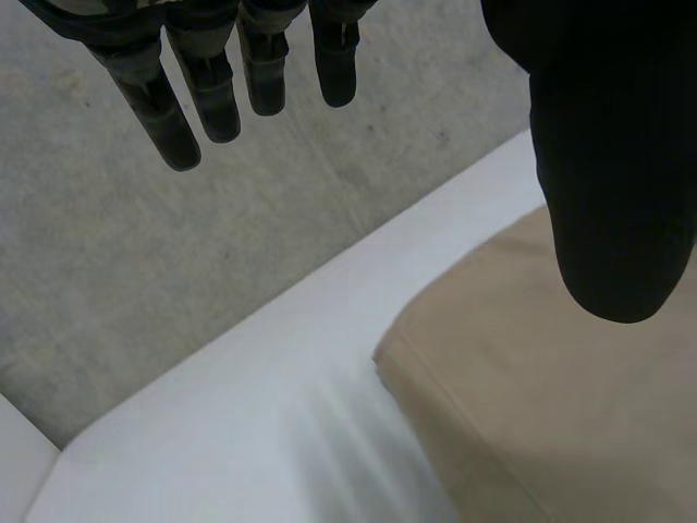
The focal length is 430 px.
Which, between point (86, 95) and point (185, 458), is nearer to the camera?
point (185, 458)

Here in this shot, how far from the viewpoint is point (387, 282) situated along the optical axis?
1.723ft

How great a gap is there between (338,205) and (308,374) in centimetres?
34.6

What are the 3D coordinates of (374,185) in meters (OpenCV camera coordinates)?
(0.041, -0.134, 0.722)

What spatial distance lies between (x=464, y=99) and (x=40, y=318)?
0.75 meters

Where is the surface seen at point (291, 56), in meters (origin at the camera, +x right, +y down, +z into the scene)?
(-0.088, -0.318, 0.646)

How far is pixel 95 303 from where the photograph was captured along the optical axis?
2.016ft

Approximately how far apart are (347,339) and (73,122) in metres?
0.47

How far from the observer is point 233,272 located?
67.0 centimetres

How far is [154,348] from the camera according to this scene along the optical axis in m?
0.65

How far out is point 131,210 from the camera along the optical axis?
2.001ft

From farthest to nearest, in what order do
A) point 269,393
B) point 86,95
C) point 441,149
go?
point 441,149 → point 86,95 → point 269,393

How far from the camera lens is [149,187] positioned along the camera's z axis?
613 mm

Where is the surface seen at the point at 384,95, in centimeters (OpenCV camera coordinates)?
(5.8, -28.0, 70.3)

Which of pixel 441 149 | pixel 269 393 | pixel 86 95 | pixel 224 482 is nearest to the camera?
pixel 224 482

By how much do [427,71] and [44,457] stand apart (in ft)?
2.67

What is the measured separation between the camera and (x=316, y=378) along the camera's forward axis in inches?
16.38

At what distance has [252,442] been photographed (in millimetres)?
378

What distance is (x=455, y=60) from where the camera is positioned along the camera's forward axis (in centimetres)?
73.3

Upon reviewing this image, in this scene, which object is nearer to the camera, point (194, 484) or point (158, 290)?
point (194, 484)

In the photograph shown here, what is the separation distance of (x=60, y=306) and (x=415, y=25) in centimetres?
69.7

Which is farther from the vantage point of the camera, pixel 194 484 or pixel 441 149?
pixel 441 149

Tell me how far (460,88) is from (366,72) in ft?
0.58
